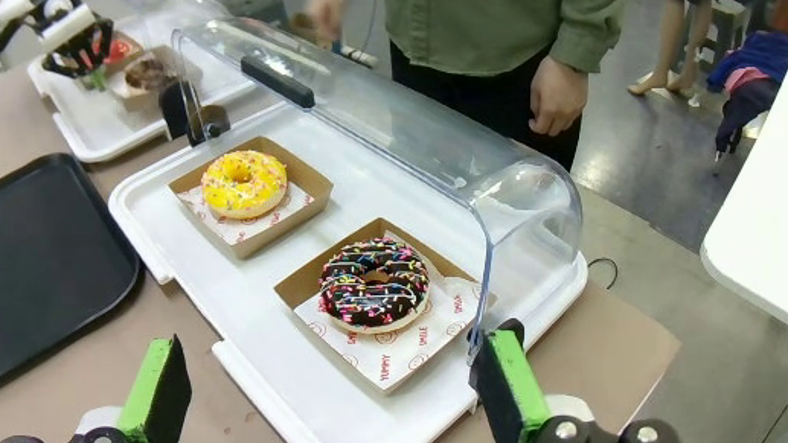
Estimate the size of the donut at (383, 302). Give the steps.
Physical span: about 9.0 cm
Opposite edges: (320, 285), (427, 285)
Span in the image = 427 - 320 = 107 px
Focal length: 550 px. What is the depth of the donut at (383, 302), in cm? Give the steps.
Depth = focal length * physical span / span in the image = 550 * 9.0 / 107 = 46.3 cm
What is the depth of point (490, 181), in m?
0.348
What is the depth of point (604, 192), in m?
1.671
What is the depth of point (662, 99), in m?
2.077
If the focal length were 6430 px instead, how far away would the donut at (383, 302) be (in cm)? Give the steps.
Depth = focal length * physical span / span in the image = 6430 * 9.0 / 107 = 540.8 cm
